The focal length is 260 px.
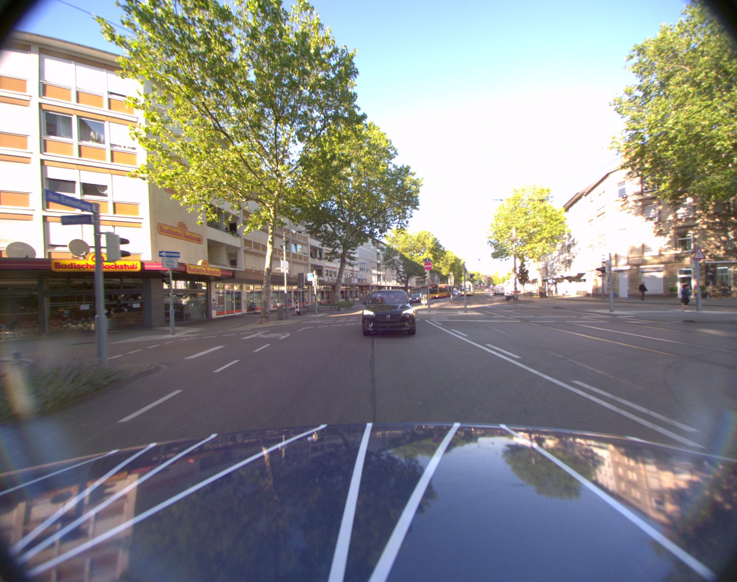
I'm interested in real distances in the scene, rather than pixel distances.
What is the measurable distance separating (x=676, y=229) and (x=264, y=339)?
4001cm

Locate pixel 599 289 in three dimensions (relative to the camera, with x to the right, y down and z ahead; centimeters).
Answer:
(3067, -59, 3456)

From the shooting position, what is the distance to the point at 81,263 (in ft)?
38.6

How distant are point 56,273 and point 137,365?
9153mm

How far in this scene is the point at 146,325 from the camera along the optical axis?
14.5 metres

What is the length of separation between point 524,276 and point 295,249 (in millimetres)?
49465

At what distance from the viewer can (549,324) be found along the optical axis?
11616 millimetres

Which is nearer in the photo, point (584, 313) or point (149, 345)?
point (149, 345)

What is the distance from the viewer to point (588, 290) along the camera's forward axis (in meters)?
38.0

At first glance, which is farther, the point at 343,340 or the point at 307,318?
the point at 307,318

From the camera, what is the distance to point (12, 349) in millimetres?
10612

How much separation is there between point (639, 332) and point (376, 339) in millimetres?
9377

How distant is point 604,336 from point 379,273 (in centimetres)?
5737

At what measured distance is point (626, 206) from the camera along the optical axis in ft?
96.1

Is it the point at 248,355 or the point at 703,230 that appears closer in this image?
the point at 248,355

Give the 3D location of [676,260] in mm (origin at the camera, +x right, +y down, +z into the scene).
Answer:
(31496, -3429, 26614)

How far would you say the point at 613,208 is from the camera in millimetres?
30450

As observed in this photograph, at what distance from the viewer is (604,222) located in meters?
32.9

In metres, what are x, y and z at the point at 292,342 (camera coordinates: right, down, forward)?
(-2.78, 1.71, 9.25)

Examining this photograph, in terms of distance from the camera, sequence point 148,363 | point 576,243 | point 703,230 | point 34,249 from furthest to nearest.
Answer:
point 576,243, point 703,230, point 34,249, point 148,363

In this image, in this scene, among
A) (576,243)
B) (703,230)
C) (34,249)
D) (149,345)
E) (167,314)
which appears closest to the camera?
(149,345)

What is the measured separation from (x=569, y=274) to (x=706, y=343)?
4174cm

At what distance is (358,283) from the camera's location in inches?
1925
